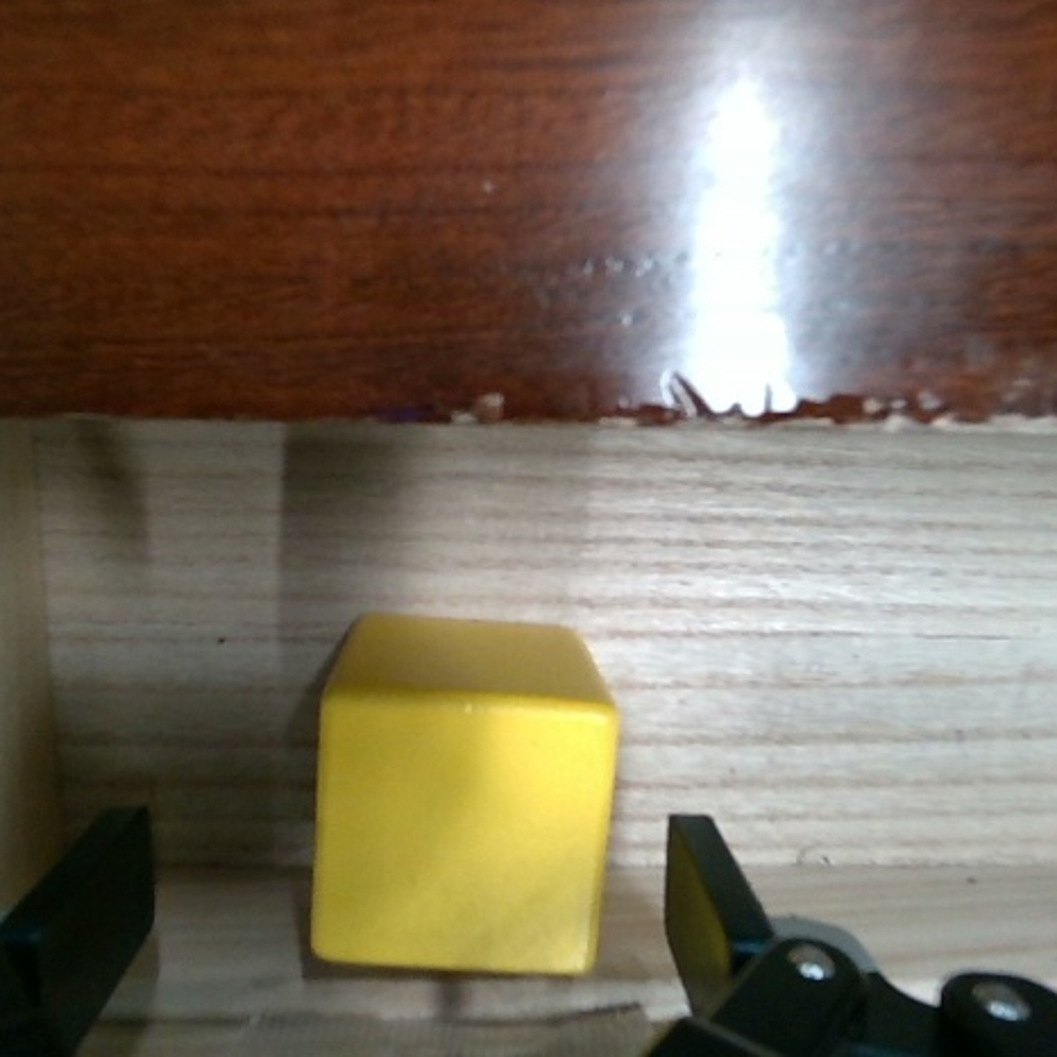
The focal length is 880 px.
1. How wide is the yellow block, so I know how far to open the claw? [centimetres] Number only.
4.9
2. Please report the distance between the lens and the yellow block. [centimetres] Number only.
14.3
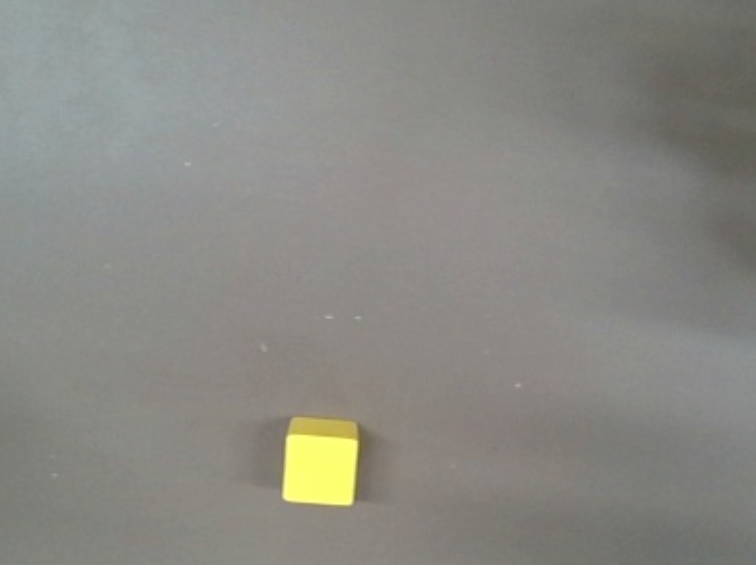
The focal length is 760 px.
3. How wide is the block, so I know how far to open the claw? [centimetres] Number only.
5.1
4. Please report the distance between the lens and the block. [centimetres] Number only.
52.9
